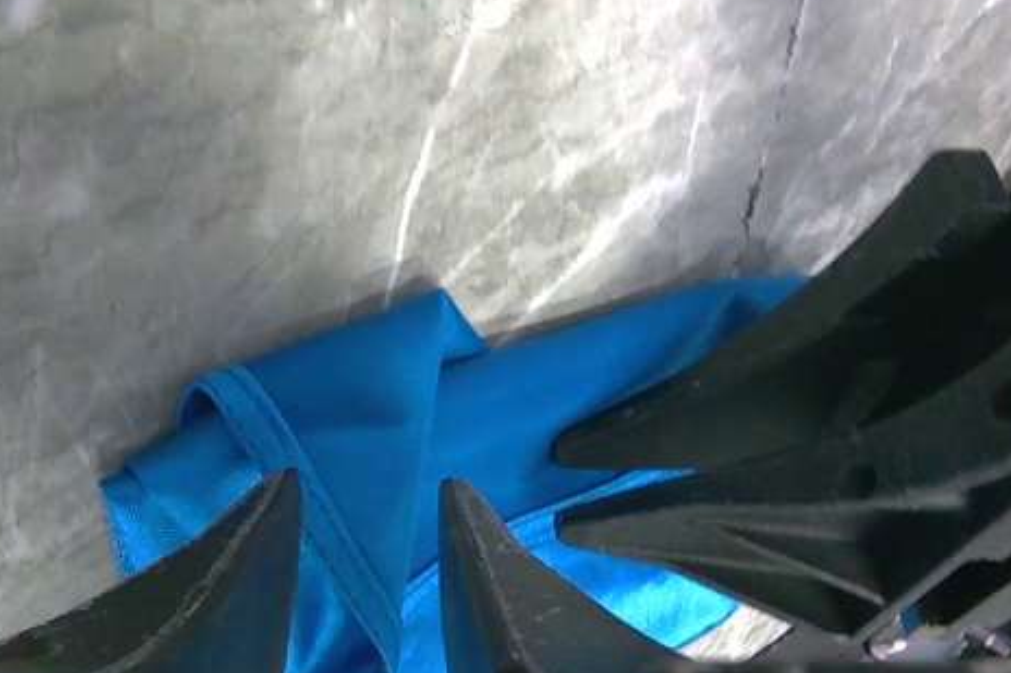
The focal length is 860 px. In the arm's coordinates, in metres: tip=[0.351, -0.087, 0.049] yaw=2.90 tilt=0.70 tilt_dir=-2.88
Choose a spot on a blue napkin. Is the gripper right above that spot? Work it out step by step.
Blue napkin: pixel (391, 404)
Spot straight below the gripper: (321, 448)
Offset right in the picture ≈ 0.017 m
Offset up in the picture ≈ 0.003 m
Picture right, in the arm's axes = (cos(yaw), sin(yaw)) = (cos(2.90), sin(2.90)) = (-0.971, 0.239)
Picture up, in the arm's axes = (-sin(yaw), cos(yaw)) = (-0.239, -0.971)
Move = offset right × picture right + offset up × picture up = 0.017 × (-0.971, 0.239) + 0.003 × (-0.239, -0.971) = (-0.017, 0.001) m
Goal = tip + move = (0.351, -0.087) + (-0.017, 0.001) = (0.334, -0.086) m
Distance to move = √((-0.017)² + 0.001²) = 0.017 m
Lined up (within 0.02 m)? 0.017 < 0.02, so yes
